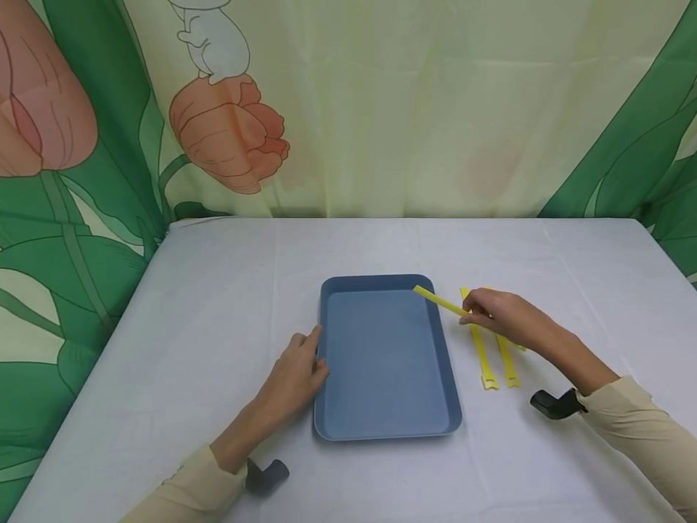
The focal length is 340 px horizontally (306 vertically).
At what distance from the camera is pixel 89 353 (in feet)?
1.764

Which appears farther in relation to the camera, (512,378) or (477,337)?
(477,337)

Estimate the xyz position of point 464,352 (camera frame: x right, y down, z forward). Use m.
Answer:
(0.181, 0.157, 0.517)

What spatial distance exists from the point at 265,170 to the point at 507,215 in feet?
1.792

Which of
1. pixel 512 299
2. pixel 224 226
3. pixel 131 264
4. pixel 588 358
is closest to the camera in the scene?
pixel 588 358

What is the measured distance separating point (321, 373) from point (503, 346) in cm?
28.7

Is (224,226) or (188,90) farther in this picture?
(224,226)

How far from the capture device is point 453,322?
55.2 cm

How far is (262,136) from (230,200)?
19.1 cm

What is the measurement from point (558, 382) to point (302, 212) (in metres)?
0.593

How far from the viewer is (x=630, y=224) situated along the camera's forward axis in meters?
0.716

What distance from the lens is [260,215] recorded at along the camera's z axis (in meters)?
0.777

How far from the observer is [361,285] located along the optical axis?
1.919ft

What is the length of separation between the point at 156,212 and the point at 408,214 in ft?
1.730

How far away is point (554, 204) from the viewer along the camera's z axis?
727 mm

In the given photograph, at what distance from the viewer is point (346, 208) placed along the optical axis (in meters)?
0.738

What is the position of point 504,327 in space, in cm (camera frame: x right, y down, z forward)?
(20.1, 9.5, 42.5)

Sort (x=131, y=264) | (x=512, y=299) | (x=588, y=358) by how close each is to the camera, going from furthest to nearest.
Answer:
(x=131, y=264) > (x=512, y=299) > (x=588, y=358)

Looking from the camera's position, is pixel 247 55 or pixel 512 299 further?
pixel 247 55

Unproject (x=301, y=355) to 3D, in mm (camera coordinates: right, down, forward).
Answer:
(-58, 129, 426)

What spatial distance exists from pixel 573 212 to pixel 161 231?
90.0 centimetres

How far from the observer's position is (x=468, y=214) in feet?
2.511

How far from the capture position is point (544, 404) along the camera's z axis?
16.01 inches
